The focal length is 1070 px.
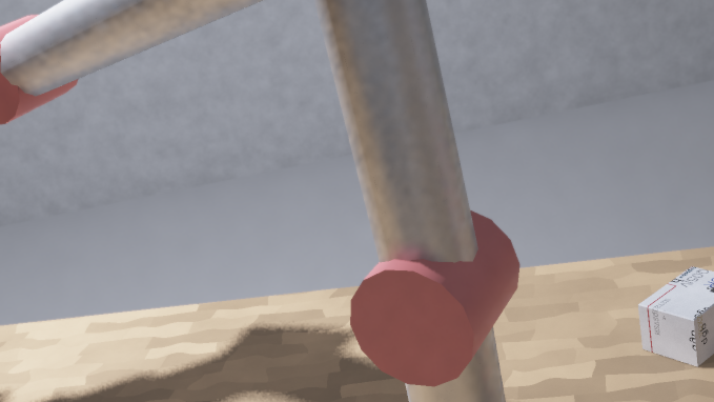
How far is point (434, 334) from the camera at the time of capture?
477mm

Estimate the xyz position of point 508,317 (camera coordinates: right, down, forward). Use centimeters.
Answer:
(11.1, 8.5, 78.1)

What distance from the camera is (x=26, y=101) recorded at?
746 millimetres

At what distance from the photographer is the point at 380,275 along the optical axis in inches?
18.76

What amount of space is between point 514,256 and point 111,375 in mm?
414

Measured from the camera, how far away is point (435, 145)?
0.463 metres

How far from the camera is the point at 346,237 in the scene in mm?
2813

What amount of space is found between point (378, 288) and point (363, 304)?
1.3 cm

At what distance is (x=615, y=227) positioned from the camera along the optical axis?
2.550 meters

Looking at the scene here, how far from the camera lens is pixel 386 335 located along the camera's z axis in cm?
48.9

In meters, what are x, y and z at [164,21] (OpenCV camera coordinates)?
(-0.099, -0.093, 0.557)

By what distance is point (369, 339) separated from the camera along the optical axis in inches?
19.48

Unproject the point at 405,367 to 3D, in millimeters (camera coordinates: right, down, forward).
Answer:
(22, 77, 493)

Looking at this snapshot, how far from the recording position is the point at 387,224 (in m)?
0.476
